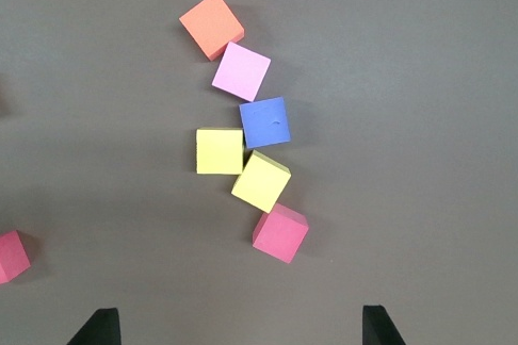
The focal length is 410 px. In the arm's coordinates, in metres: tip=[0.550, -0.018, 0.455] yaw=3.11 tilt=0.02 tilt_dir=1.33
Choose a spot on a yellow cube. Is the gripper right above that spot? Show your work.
Yellow cube: at (262, 179)
Spot straight below the gripper: (259, 168)
Error right in the picture ≈ 0.004 m
Error up in the picture ≈ -0.016 m
Picture right, in the arm's axes = (cos(yaw), sin(yaw)) = (cos(3.11), sin(3.11)) = (-1.000, 0.032)
Picture up, in the arm's axes = (-sin(yaw), cos(yaw)) = (-0.032, -1.000)
Move = error right · picture right + error up · picture up = 0.004 · (-1.000, 0.032) + (-0.016) · (-0.032, -1.000) = (-0.003, 0.016) m
Goal = tip + move = (0.550, -0.018) + (-0.003, 0.016) = (0.547, -0.002) m
Distance to move = √((-0.003)² + 0.016²) = 0.016 m
Lined up (within 0.02 m)? 0.016 < 0.02, so yes
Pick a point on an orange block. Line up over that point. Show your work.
Orange block: at (210, 21)
Spot straight below the gripper: (259, 168)
Error right in the picture ≈ -0.060 m
Error up in the picture ≈ 0.191 m
Picture right, in the arm's axes = (cos(yaw), sin(yaw)) = (cos(3.11), sin(3.11)) = (-1.000, 0.032)
Picture up, in the arm's axes = (-sin(yaw), cos(yaw)) = (-0.032, -1.000)
Move = error right · picture right + error up · picture up = -0.060 · (-1.000, 0.032) + 0.191 · (-0.032, -1.000) = (0.054, -0.193) m
Goal = tip + move = (0.550, -0.018) + (0.054, -0.193) = (0.604, -0.211) m
Distance to move = √(0.054² + (-0.193)²) = 0.200 m
Lined up to begin with (within 0.02 m)? 0.200 ≥ 0.02, so no
